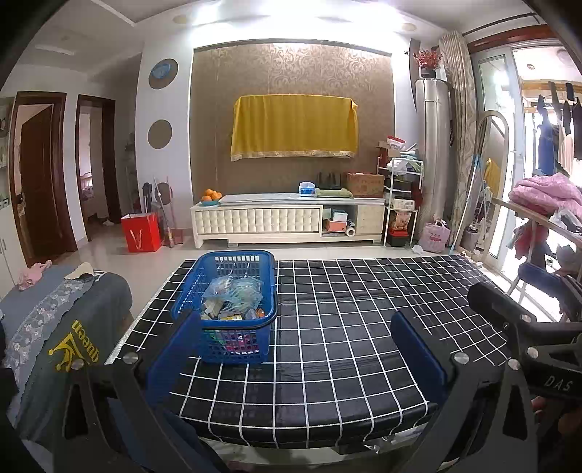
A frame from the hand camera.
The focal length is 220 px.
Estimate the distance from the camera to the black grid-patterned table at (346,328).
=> approx. 461 mm
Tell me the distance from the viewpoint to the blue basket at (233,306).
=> approx. 475 mm
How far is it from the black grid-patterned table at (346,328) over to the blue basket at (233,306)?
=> approx. 256 mm
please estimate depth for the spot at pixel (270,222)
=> approx. 1867 mm
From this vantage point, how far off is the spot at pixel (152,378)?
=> approx. 63 mm
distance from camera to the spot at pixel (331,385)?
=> approx. 323 mm
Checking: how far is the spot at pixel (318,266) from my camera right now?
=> approx. 727 mm
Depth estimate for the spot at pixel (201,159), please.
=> approx. 1949 mm
